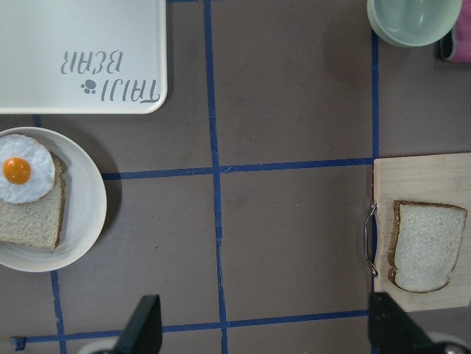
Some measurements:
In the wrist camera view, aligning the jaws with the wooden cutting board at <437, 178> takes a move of 283 mm right and 17 mm up.
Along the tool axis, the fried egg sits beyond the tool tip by 298 mm.
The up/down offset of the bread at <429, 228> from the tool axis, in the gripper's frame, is 55 mm down.
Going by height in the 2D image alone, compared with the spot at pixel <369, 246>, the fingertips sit lower.
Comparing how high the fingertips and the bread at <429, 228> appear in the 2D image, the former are lower.
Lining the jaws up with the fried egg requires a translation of 290 mm left and 35 mm up.
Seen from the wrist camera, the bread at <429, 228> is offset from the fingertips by 267 mm right.
